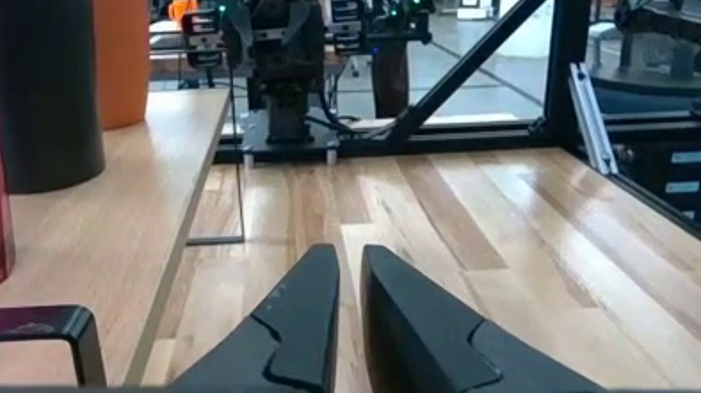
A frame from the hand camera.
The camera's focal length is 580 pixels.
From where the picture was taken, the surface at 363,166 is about 29.3 inches away.
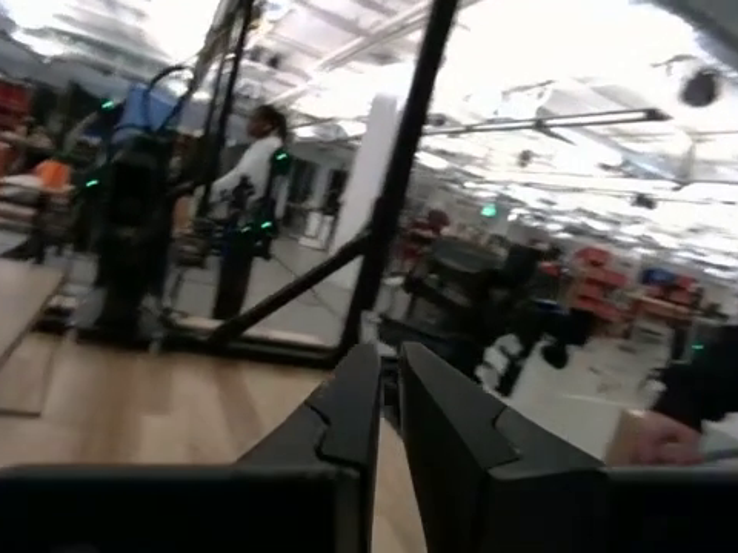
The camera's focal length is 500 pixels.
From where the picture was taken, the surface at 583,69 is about 176.0 inches away.
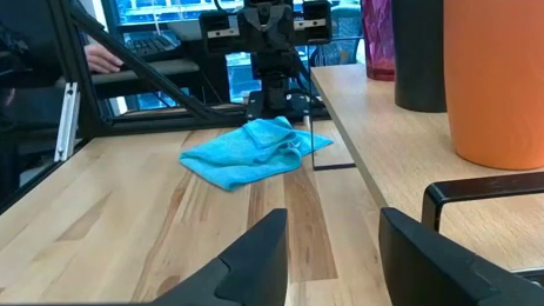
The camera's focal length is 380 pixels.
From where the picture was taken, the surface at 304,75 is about 29.6 inches away.
